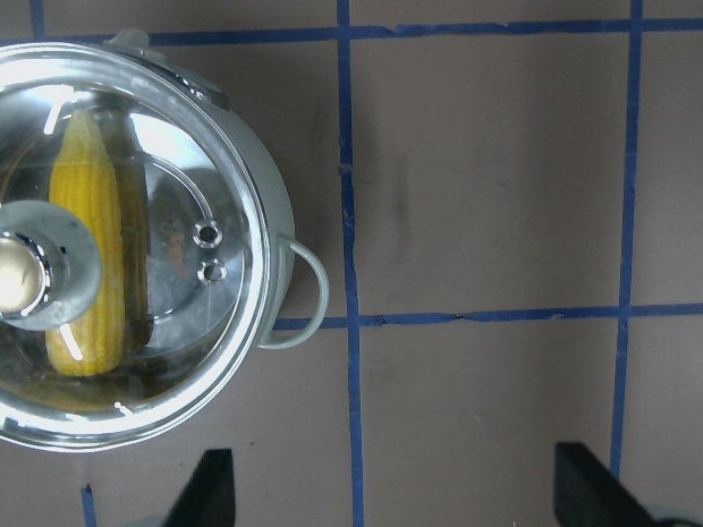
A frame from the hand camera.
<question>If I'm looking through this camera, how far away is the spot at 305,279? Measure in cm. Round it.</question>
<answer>45 cm.</answer>
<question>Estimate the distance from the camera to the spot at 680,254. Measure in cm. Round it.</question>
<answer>45 cm.</answer>
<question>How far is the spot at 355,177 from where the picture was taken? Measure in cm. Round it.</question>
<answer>44 cm.</answer>
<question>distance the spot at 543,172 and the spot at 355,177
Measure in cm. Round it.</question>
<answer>16 cm.</answer>
